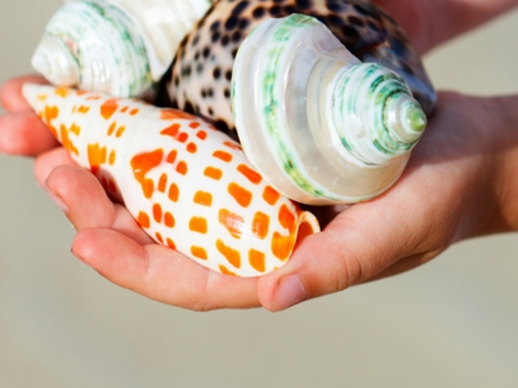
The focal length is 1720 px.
For the seashell near (175, 179), is its width over 5.6cm? Return a boolean. -> False
Measure the white spiral shell near (135, 9) to the seashell near (175, 179), straight line. [centimetres] Digits only. -> 6.0
How long is the seashell near (175, 179), as best you can tell (centimetres)? Digits only. -> 7.8
